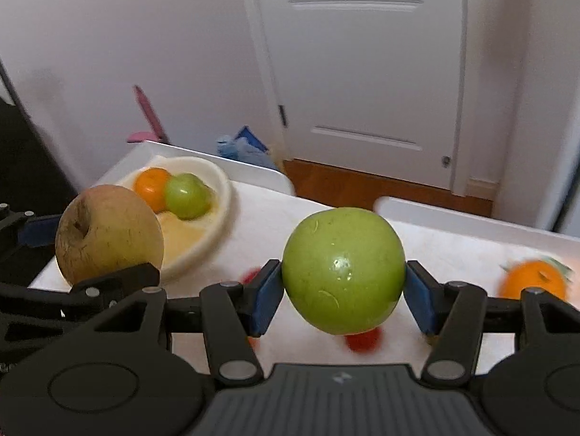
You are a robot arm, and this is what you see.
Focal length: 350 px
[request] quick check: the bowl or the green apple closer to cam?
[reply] Between the bowl and the green apple, the lens is nearest to the green apple.
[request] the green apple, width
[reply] Edge to edge, the green apple spans 48 mm.
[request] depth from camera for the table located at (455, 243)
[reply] The table is at a depth of 333 mm.
